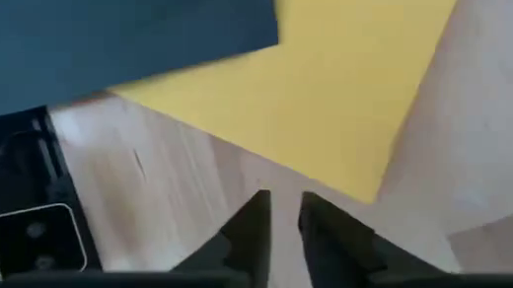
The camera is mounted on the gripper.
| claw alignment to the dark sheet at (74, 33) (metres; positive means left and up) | [0.125, 0.055] |
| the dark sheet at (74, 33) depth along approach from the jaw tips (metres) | 0.111 |
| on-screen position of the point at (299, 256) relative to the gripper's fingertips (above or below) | below |
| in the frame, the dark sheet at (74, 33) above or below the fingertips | above |
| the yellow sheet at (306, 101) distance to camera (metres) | 0.145 |
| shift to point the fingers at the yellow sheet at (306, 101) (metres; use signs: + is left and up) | [-0.010, 0.026] |
